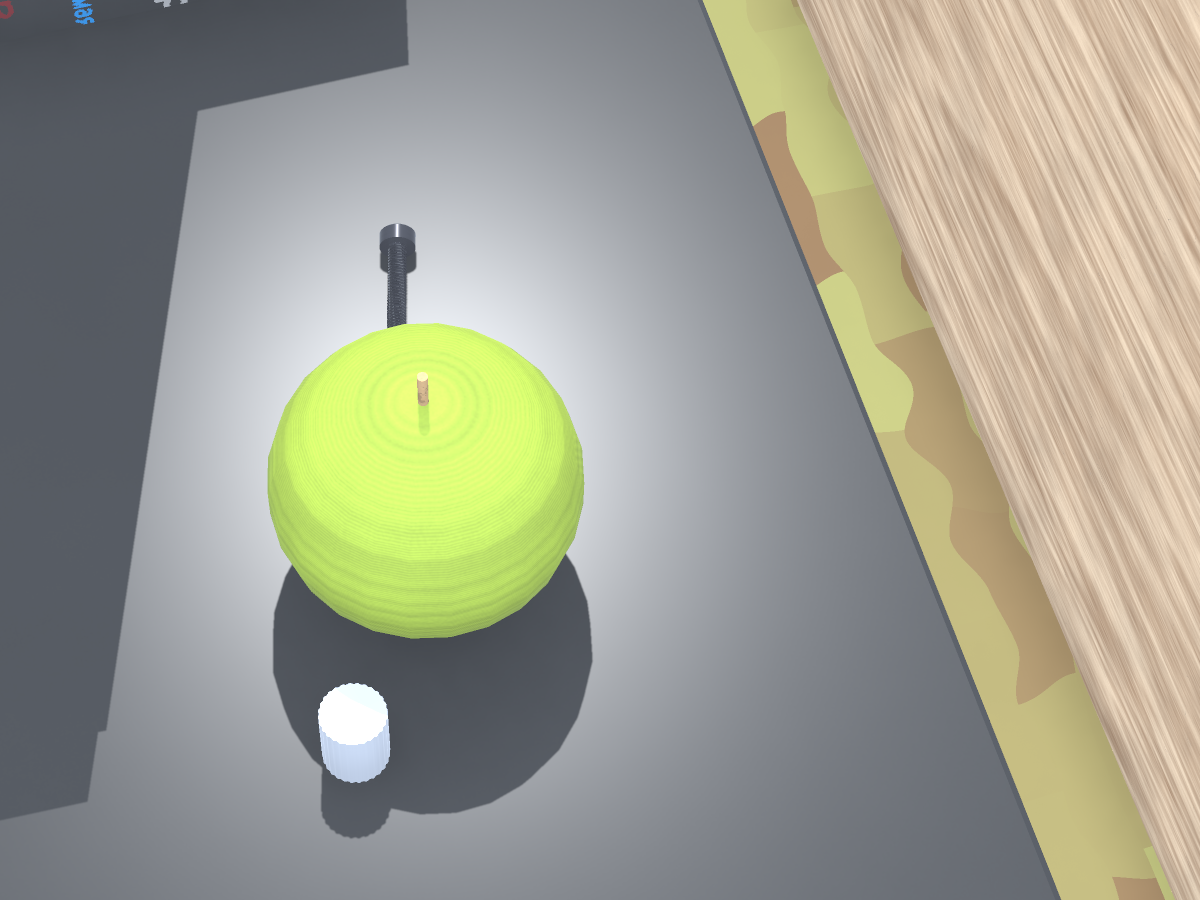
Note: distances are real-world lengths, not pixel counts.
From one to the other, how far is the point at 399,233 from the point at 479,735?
143 millimetres

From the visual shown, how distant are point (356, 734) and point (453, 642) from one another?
0.046 m

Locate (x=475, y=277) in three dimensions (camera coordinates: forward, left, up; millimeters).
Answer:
(774, 33, 45)

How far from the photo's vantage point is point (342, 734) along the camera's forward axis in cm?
68.0

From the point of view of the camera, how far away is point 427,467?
0.664m

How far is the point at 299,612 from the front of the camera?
72.0 centimetres

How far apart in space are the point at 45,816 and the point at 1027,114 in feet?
3.506

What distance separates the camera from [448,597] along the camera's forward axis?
2.212 feet

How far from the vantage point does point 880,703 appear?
2.333 ft

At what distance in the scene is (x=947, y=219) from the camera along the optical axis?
1839 mm

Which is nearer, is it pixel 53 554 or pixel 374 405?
pixel 374 405

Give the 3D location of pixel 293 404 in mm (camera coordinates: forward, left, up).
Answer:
(688, 71, 11)

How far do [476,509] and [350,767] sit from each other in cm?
7.1

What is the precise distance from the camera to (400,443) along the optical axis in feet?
2.186

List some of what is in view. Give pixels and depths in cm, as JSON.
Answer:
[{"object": "cap", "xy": [354, 732], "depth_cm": 68.1}]

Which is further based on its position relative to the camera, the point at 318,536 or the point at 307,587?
the point at 307,587

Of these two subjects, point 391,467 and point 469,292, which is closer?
point 391,467

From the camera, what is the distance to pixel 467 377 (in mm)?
676
